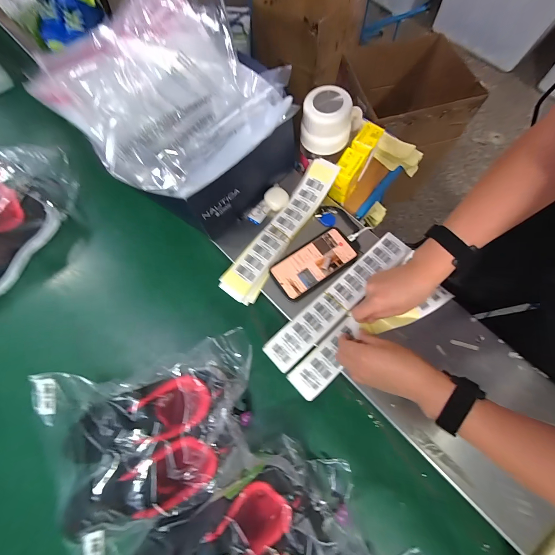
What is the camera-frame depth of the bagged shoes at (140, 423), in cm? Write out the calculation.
Edge pixels: (33, 410), (252, 359)
Physical span across the line of sight ≈ 34.5 cm
Span in the image = √((252 - 33)² + (410 - 359)²) = 225 px
Focal length ≈ 260 px
Depth = focal length × physical span / span in the image = 260 × 34.5 / 225 = 39.9 cm
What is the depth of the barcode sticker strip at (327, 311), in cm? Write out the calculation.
Edge pixels: (272, 362), (400, 240)
Physical span across the line of sight ≈ 31.2 cm
Span in the image = √((400 - 272)² + (362 - 240)²) = 177 px
Depth = focal length × physical span / span in the image = 260 × 31.2 / 177 = 45.8 cm
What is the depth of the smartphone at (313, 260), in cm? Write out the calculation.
Edge pixels: (279, 286), (347, 239)
Physical span across the line of sight ≈ 15.8 cm
Span in the image = √((347 - 279)² + (286 - 239)²) = 83 px
Depth = focal length × physical span / span in the image = 260 × 15.8 / 83 = 49.5 cm
